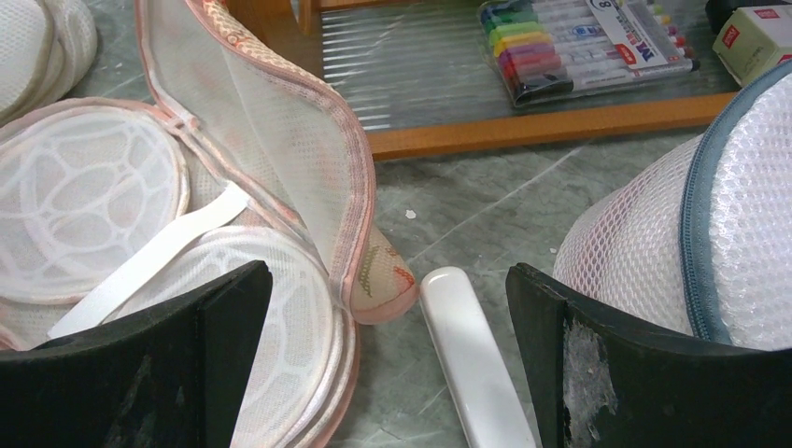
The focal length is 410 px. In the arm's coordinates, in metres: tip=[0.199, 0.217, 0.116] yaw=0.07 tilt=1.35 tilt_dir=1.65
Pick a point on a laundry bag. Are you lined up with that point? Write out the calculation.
Laundry bag: at (205, 182)
Spot straight below the gripper: (399, 316)
Offset right in the picture ≈ -0.148 m
Offset up in the picture ≈ 0.112 m
Picture right, in the arm's axes = (cos(yaw), sin(yaw)) = (cos(0.07), sin(0.07)) = (0.998, 0.070)
Picture up, in the arm's axes = (-sin(yaw), cos(yaw)) = (-0.070, 0.998)
Move = offset right × picture right + offset up × picture up = -0.148 × (0.998, 0.070) + 0.112 × (-0.070, 0.998) = (-0.156, 0.101) m
Target = tip + move = (0.199, 0.217) + (-0.156, 0.101) = (0.043, 0.318) m
Distance to move = √((-0.156)² + 0.101²) = 0.186 m
Lined up (within 0.02 m)? 0.186 ≥ 0.02, so no
